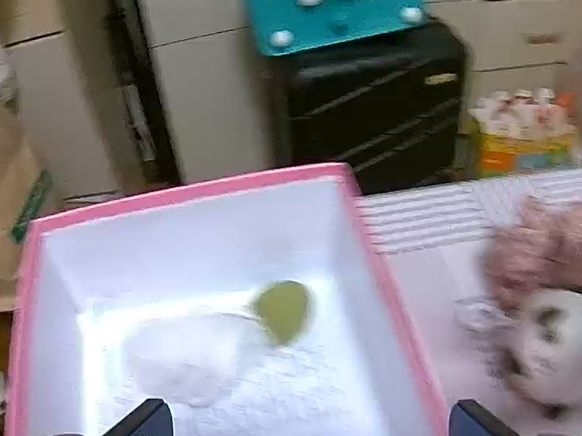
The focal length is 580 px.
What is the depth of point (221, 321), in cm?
39.5
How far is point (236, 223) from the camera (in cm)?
36.8
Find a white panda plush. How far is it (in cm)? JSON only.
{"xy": [566, 333], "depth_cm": 30.7}
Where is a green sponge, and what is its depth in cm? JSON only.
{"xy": [283, 305], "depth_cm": 38.1}
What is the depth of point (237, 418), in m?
0.356
